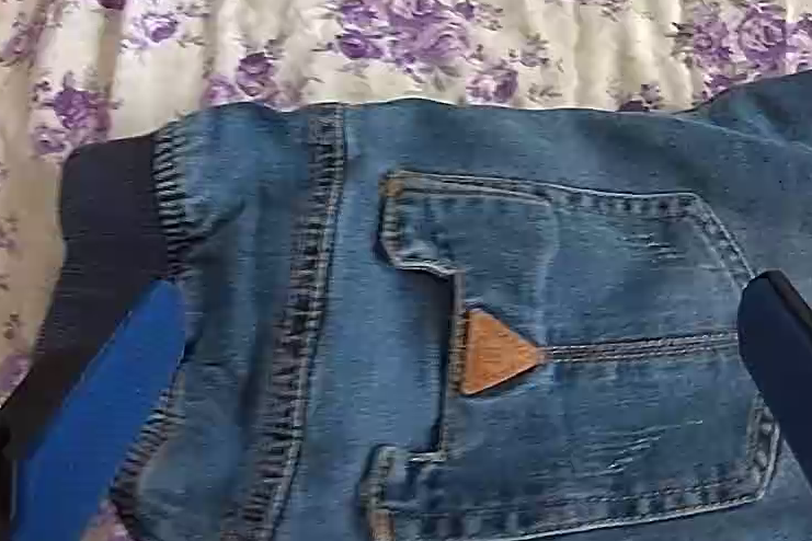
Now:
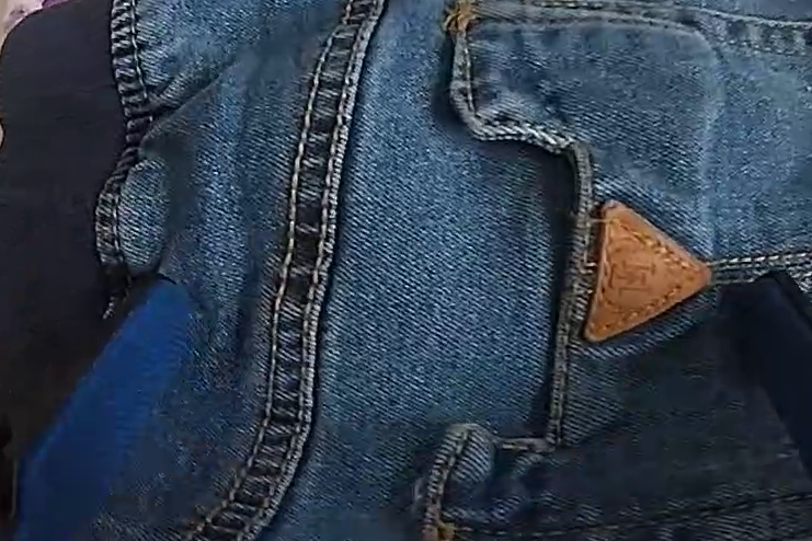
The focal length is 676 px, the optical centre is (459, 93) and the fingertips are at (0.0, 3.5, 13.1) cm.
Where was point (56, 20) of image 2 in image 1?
[105, 162]
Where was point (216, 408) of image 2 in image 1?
[240, 430]
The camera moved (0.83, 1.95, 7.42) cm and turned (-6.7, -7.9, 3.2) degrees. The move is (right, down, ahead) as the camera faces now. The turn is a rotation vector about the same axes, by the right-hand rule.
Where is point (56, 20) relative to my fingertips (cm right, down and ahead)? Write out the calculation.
Same point in image 1: (105, 162)
Lens distortion: large, but it mostly cancels out here
With the camera's turn undone = (105, 162) rotated by (6.7, 7.9, -3.2) degrees = (220, 97)
Disparity in x = 220 - 56 = 164 px
Pixels from centre = 220 - 459 = -239 px
Depth = (focal length · move right - pixels from centre · move ahead) / disparity = (676 · 0.83 - (-239) · 7.42) / 164 = (561.08 - (-1773.38)) / 164 = 2334.46 / 164 = 14.2 cm
Right of the camera ≈ -9.8 cm
Down from the camera ≈ -1.8 cm
From the fingertips = (right, down, depth) - fingertips = (-9.8, -1.8, 14.2) - (0.0, 3.5, 13.1) = (-9.8, -5.3, 1.1) cm
Between the fingers? no
